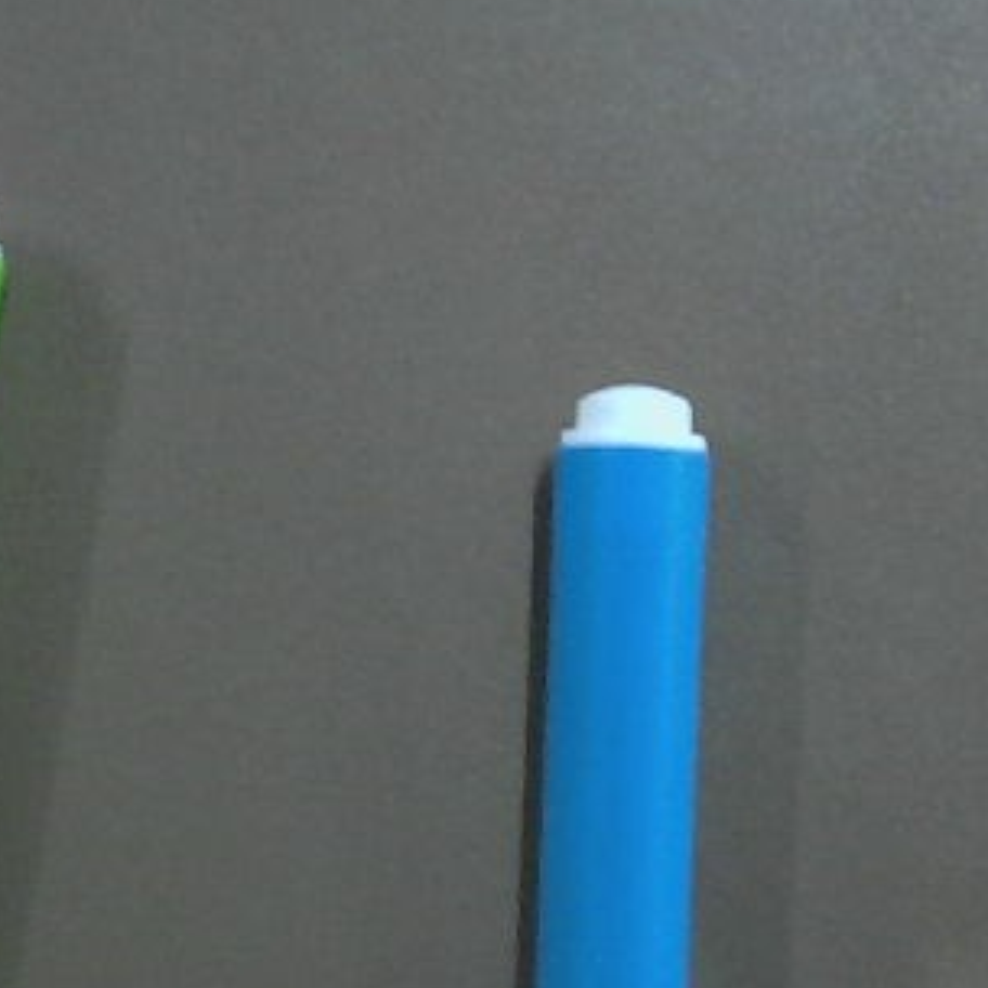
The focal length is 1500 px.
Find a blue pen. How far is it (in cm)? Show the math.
Pixel: (632, 466)
Opposite edges: (543, 815), (693, 821)
Size in the image = √((693 − 543)² + (821 − 815)²) = 150 px
Real size ≈ 1.5 cm
Depth = focal length × real size ÷ size in the image = 1500 × 1.5 ÷ 150 = 15.0 cm
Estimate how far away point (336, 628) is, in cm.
16.2
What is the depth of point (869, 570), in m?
0.164
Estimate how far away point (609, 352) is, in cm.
16.4
